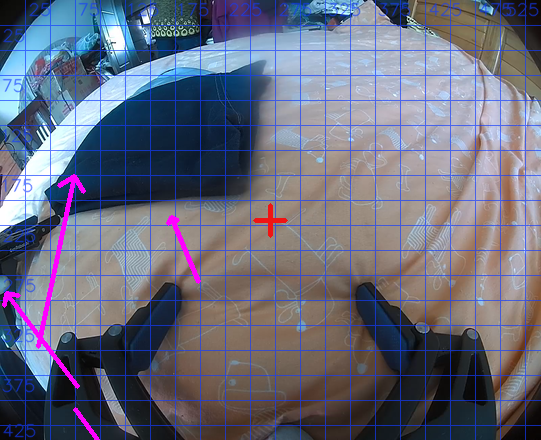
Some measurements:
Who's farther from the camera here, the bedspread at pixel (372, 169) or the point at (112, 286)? the bedspread at pixel (372, 169)
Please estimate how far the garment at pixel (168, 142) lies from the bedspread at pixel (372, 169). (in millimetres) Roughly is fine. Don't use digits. one hundred fifty-six millimetres
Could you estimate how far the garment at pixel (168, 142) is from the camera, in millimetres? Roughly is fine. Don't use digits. one hundred forty-three millimetres
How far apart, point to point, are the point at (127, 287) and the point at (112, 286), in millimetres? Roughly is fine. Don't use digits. fifteen millimetres
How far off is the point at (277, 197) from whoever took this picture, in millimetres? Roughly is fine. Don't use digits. one hundred twenty-six millimetres
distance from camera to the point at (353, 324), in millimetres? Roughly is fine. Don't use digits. eighty-one millimetres
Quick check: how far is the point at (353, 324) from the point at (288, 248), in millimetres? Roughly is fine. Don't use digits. fifty millimetres
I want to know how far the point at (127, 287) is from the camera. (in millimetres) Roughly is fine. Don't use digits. ninety-nine millimetres
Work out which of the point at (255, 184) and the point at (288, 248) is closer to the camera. the point at (288, 248)
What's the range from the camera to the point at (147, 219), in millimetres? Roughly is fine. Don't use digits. one hundred twenty-six millimetres
